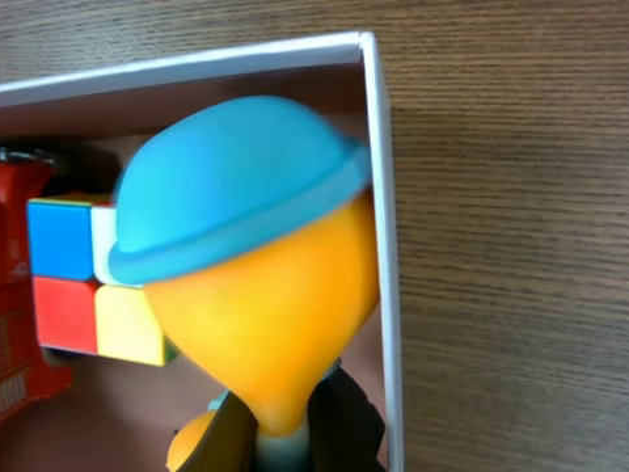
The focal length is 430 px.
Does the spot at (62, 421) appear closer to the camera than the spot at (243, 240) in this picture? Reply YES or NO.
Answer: NO
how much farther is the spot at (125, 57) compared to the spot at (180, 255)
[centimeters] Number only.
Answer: 9.8
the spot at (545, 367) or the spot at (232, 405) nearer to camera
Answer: spot at (232, 405)
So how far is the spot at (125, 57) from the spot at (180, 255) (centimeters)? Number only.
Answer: 13.6
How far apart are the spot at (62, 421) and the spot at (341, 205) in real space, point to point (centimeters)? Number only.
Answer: 20.8
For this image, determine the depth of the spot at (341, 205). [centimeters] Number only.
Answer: 7.6
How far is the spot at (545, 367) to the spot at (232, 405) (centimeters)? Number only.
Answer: 12.9
